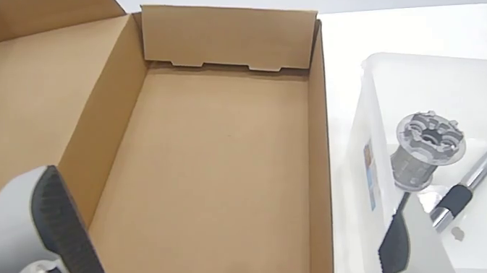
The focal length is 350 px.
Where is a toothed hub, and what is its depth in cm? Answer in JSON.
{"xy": [428, 146], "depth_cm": 29.1}
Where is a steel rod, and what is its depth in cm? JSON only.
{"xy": [475, 178], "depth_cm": 31.9}
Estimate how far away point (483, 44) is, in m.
0.431
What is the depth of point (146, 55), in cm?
41.2
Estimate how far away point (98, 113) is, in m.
0.340
